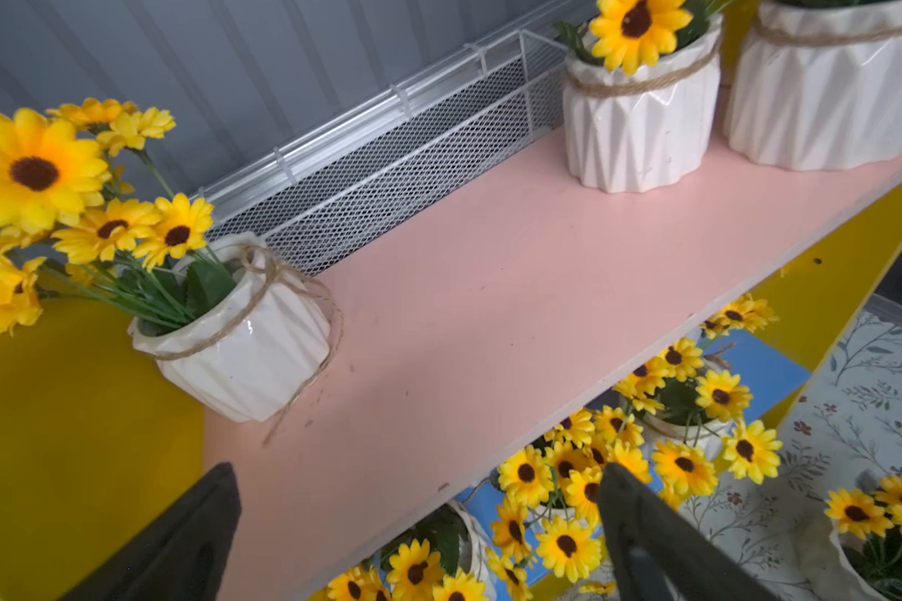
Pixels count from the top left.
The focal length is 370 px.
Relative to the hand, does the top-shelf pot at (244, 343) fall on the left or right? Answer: Left
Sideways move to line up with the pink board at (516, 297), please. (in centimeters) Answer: Right 6.3 cm
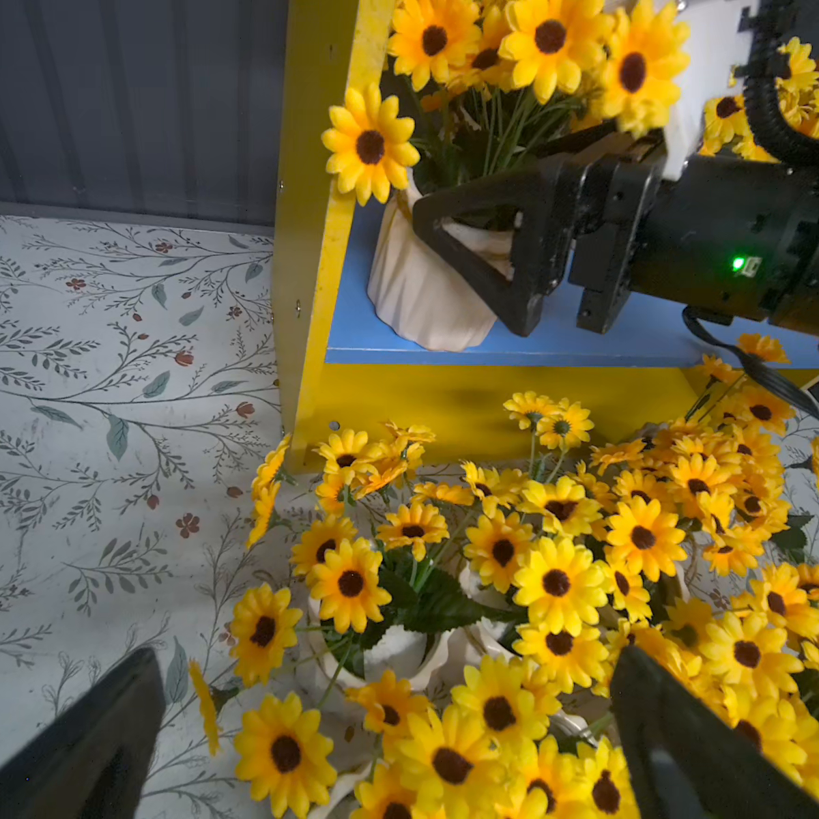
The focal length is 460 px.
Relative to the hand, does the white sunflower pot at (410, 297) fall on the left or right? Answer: Right
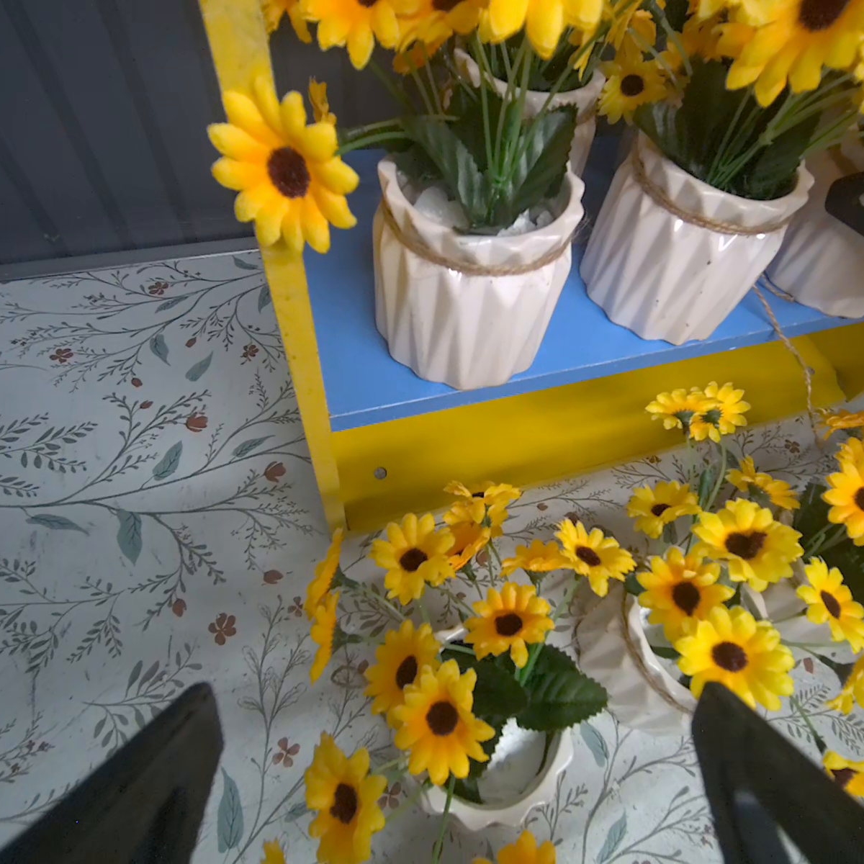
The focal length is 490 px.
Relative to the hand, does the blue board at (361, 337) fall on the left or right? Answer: Left
